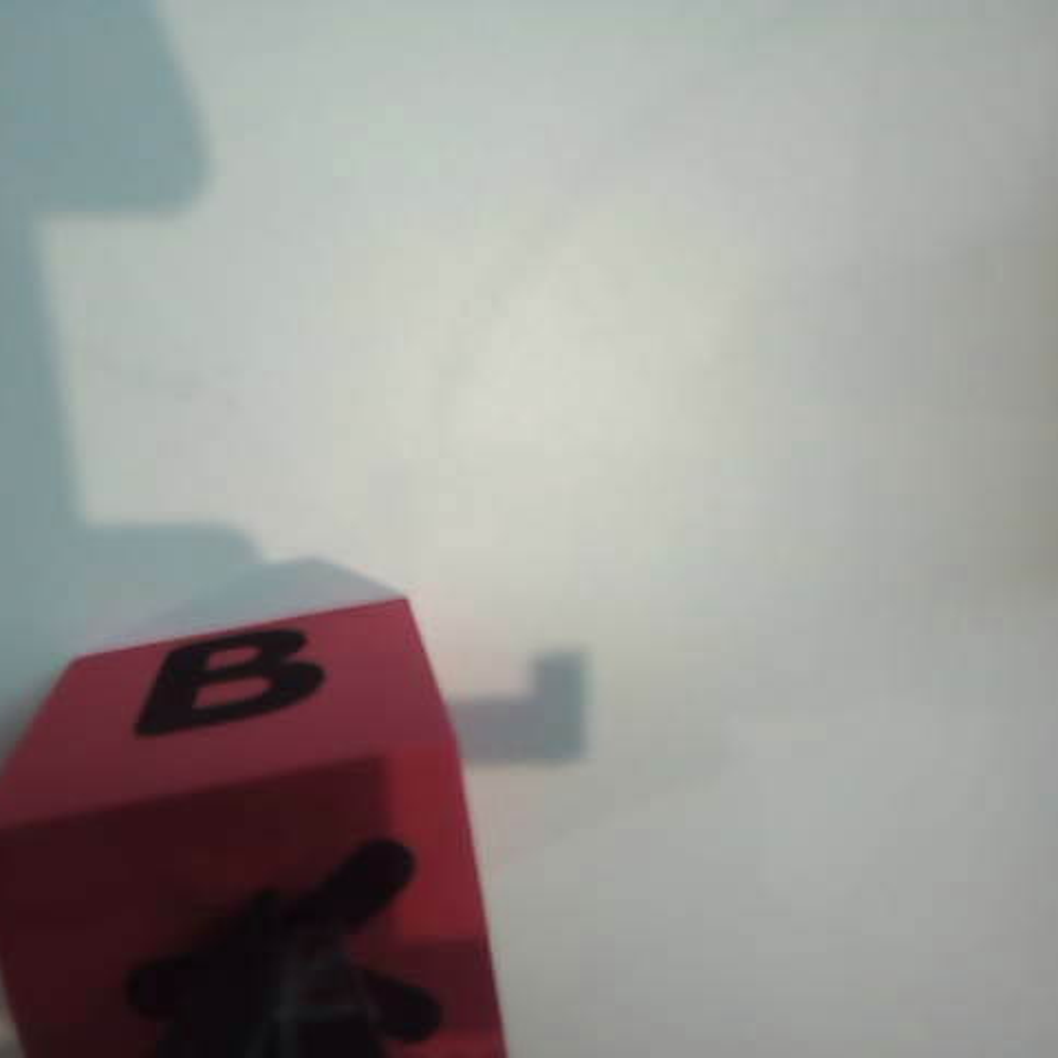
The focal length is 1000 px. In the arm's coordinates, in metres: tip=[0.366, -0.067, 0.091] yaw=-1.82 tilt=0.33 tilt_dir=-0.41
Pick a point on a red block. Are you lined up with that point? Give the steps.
Red block: at (195, 772)
Spot straight below the gripper: (293, 877)
Error right in the picture ≈ -0.010 m
Error up in the picture ≈ 0.010 m
Picture right, in the arm's axes = (cos(yaw), sin(yaw)) = (cos(-1.82), sin(-1.82)) = (-0.247, -0.969)
Picture up, in the arm's axes = (-sin(yaw), cos(yaw)) = (0.969, -0.247)
Move = error right × picture right + error up × picture up = -0.010 × (-0.247, -0.969) + 0.010 × (0.969, -0.247) = (0.012, 0.007) m
Goal = tip + move = (0.366, -0.067) + (0.012, 0.007) = (0.378, -0.060) m
Length of the move = √(0.012² + 0.007²) = 0.014 m
Lined up (within 0.02 m)? 0.014 < 0.02, so yes
